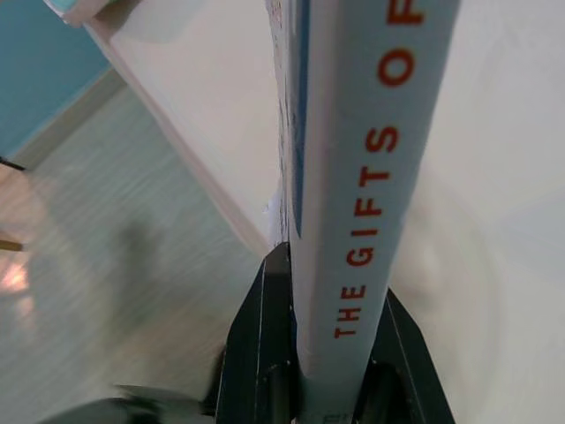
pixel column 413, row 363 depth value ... 2.5 inches.
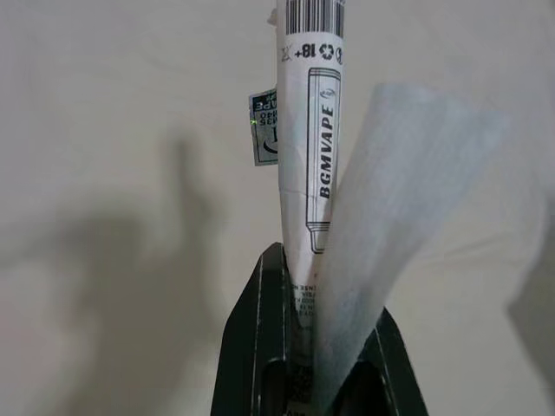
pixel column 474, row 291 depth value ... 11.1 inches.
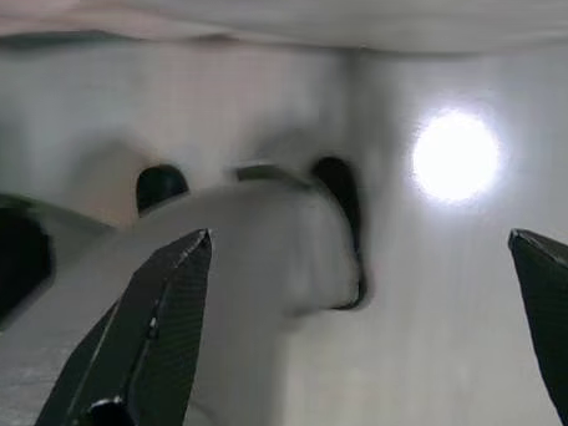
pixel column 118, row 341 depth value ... 3.1 inches.
